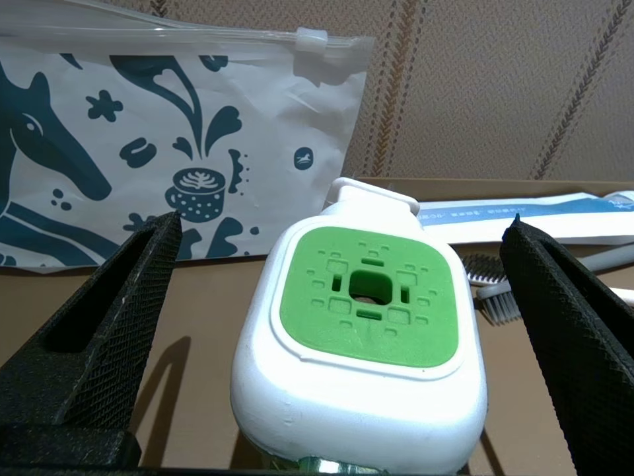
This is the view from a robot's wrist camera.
point (162, 385) observed depth ... 0.16 meters
the printed pouch @ (82, 145) z-depth ... 0.17 meters
point (371, 132) distance from lens ... 0.28 meters
point (442, 287) camera distance ... 0.10 meters
point (380, 143) z-depth ... 0.28 meters
depth of point (102, 156) ... 0.17 meters
range point (162, 385) to the printed pouch @ (82, 145) ... 0.10 meters
viewer distance to point (354, 119) ... 0.20 meters
